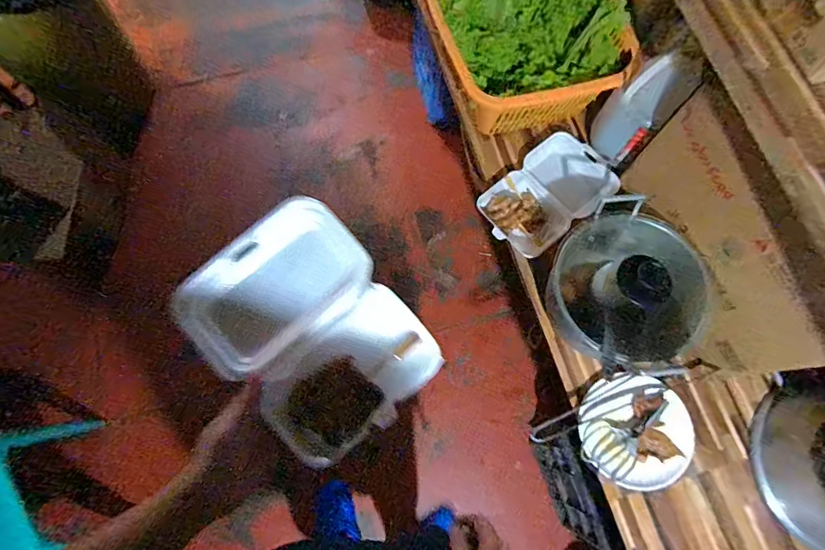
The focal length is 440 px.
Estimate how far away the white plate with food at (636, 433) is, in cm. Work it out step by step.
Opposite edges: (638, 374), (638, 492)
Physical size ≈ 21.3 cm
Size in pixels = 492 - 374 = 118 px
Depth = focal length × physical size / size in pixels = 440 × 21.3 / 118 = 79.4 cm
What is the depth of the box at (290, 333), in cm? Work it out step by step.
Opposite edges: (234, 239), (388, 425)
Physical size ≈ 23.6 cm
Size in pixels = √((388 - 234)² + (425 - 239)²) = 241 px
Depth = focal length × physical size / size in pixels = 440 × 23.6 / 241 = 43.1 cm
